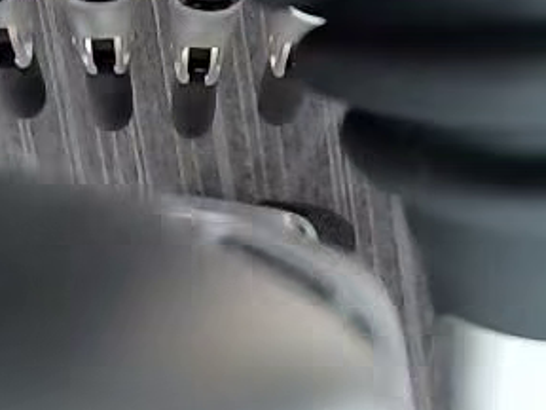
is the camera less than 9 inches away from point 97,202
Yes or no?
yes
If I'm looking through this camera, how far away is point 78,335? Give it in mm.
71 millimeters
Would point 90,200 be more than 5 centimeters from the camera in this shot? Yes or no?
yes
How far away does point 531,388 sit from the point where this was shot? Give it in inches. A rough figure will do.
2 inches
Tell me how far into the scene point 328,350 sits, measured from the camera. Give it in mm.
105 millimeters
